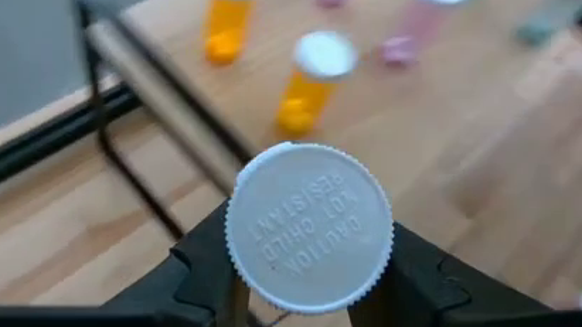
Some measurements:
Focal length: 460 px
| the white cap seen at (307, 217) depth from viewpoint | 7 cm |
